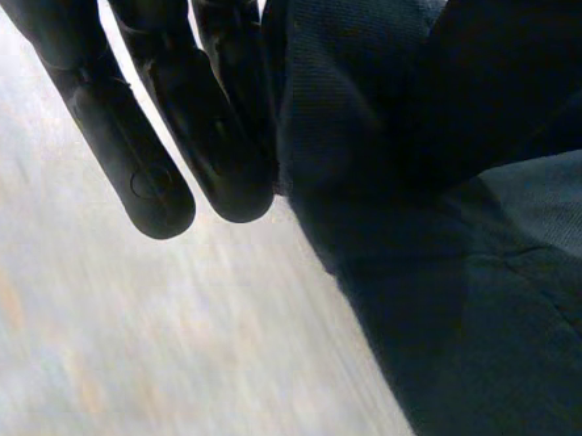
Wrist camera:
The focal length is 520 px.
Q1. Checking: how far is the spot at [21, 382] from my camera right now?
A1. about 602mm

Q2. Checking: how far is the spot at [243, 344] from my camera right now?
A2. about 656mm

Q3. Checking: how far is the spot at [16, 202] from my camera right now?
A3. about 656mm

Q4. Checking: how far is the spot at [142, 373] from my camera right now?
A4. about 627mm

